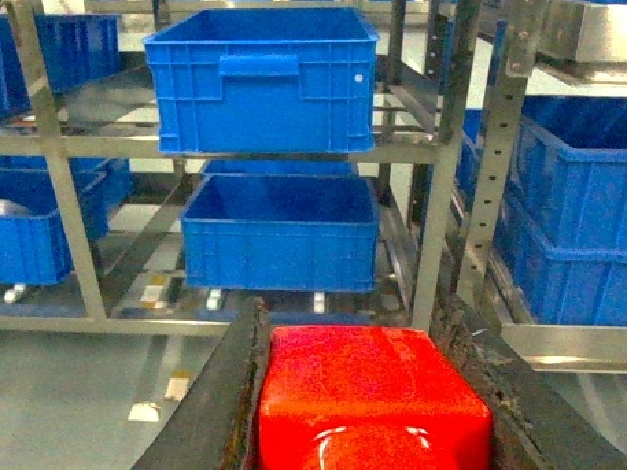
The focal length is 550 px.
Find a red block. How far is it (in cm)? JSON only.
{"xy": [372, 424], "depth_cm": 7.2}
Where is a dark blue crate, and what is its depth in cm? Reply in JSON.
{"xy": [574, 287], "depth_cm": 94.5}
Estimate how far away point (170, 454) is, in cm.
6.4
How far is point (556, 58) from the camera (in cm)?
79.4
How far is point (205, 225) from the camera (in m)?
1.15
